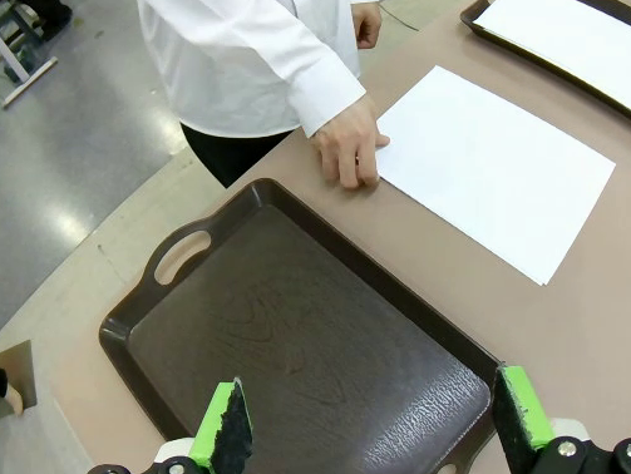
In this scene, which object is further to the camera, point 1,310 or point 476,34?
point 1,310

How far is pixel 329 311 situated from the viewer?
477 mm

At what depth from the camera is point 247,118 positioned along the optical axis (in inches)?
26.65

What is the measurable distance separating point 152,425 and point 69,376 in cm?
13.9

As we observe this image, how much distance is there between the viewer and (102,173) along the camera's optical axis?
1.784 meters

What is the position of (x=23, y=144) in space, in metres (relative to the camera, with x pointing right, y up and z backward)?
(-1.532, 0.480, -2.010)

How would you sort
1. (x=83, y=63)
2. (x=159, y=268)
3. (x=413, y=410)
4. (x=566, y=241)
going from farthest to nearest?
1. (x=83, y=63)
2. (x=159, y=268)
3. (x=566, y=241)
4. (x=413, y=410)

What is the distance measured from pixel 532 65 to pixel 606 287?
359 millimetres

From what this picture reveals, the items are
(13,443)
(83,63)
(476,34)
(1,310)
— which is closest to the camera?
(476,34)

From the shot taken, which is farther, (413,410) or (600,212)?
(600,212)

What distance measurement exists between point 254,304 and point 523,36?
0.572 m

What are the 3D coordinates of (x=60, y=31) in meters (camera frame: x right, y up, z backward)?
(-1.716, 1.360, -2.500)

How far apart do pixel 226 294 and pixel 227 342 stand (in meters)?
0.057

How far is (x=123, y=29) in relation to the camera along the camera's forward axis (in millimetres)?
2320

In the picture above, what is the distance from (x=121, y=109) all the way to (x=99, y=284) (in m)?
0.896

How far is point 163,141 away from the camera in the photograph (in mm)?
1807

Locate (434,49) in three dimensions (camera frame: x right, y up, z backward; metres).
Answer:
(0.180, 0.290, -0.644)

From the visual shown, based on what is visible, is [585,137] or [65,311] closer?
[585,137]

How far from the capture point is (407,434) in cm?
40.5

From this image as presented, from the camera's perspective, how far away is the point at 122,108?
6.444 ft

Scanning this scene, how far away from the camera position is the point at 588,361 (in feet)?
1.329

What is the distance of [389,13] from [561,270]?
1918 mm

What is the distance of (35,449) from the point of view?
1.254m
